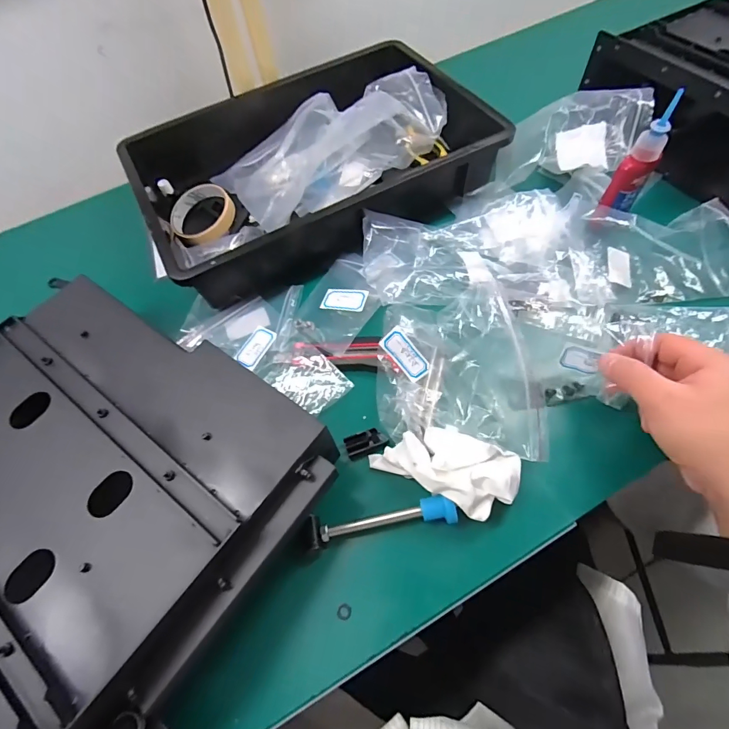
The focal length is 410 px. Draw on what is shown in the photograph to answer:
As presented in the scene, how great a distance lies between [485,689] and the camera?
0.45 meters

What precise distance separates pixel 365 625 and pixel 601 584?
0.35m

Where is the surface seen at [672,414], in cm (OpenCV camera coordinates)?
(23.3, 3.8, 30.9)

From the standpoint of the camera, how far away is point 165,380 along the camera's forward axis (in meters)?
0.34

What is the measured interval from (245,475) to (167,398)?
102 millimetres

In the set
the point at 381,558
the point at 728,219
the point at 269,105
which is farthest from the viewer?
the point at 269,105

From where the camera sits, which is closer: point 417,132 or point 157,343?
point 157,343

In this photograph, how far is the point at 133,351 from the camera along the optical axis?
0.36m

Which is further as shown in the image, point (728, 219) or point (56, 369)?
point (728, 219)

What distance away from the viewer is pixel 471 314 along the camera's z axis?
0.39 meters

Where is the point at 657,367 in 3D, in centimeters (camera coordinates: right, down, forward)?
(25.8, 0.3, 35.9)

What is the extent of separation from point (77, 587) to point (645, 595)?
109.9 cm

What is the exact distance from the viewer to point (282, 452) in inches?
11.83

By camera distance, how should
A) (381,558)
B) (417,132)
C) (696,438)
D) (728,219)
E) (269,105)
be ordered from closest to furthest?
(696,438) → (381,558) → (728,219) → (417,132) → (269,105)

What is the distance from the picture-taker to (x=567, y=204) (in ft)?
1.64

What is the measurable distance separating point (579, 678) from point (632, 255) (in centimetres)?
46.1

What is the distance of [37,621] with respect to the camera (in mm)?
263

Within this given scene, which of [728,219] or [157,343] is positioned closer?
[157,343]

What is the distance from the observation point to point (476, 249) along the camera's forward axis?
490mm

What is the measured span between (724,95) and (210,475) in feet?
2.11

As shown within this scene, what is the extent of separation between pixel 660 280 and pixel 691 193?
0.15 m

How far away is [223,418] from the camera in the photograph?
324 mm

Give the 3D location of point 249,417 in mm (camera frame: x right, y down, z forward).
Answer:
(-90, 42, 321)
